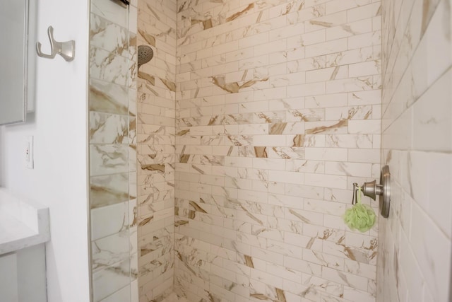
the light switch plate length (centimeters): 12.0
